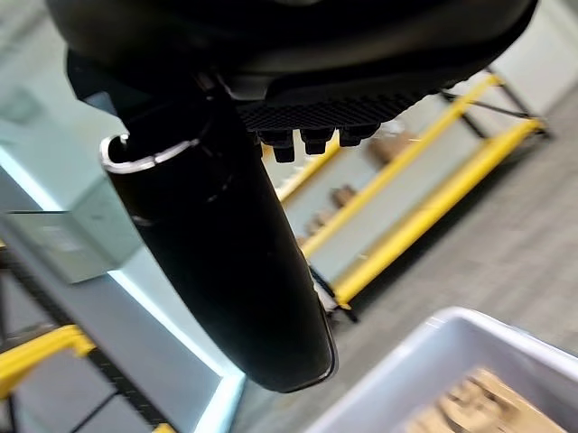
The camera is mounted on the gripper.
<question>How far does the spot at pixel <273, 382> lie from the point of view of this shot?</question>
<answer>Roughly 89 millimeters</answer>
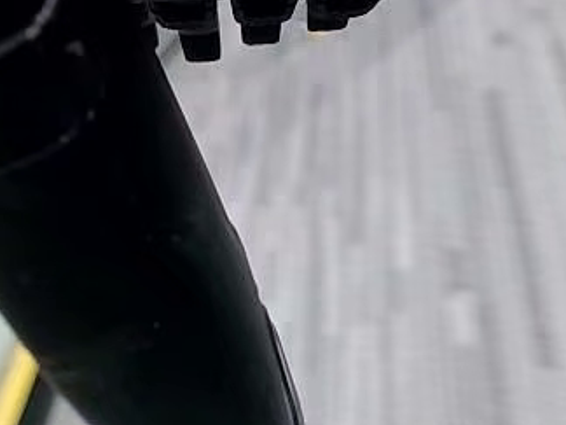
<question>How far does the spot at pixel <523, 13> lie from the point of view of this shot?</question>
<answer>Roughly 943 millimeters</answer>
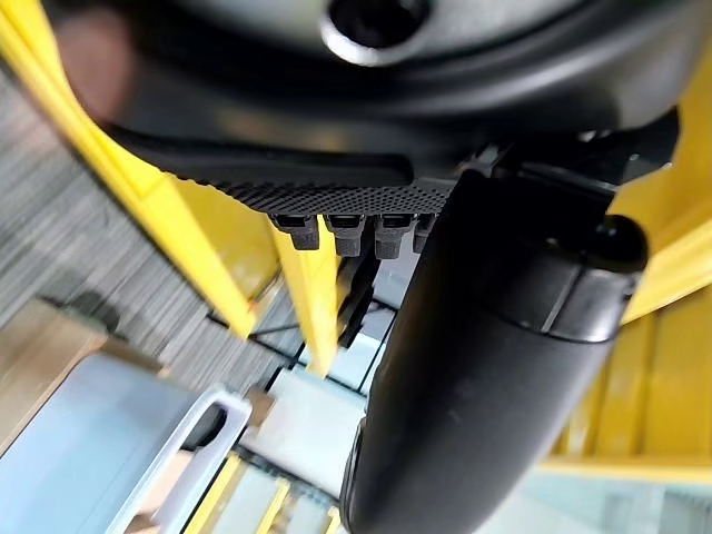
<question>How far does the spot at pixel <405, 310> lie from the point of view of this shot?</question>
<answer>Roughly 67 millimeters</answer>
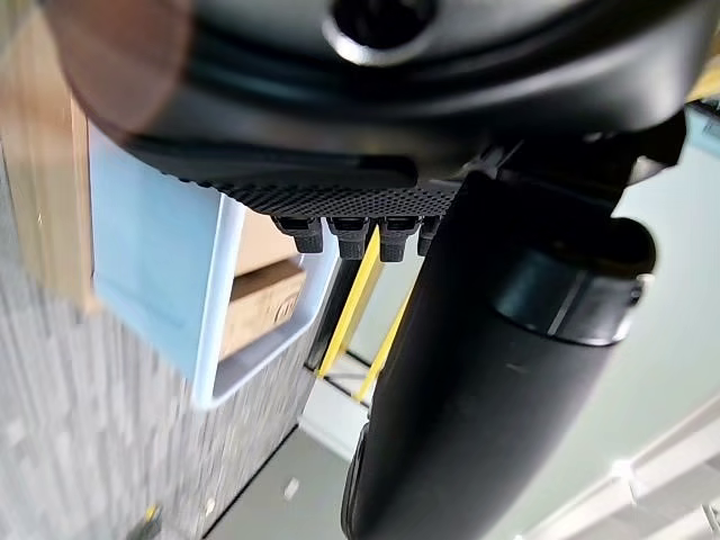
<question>How far does the spot at pixel <63, 249> lie from the point of view of this shot?</question>
<answer>Roughly 592 millimeters</answer>
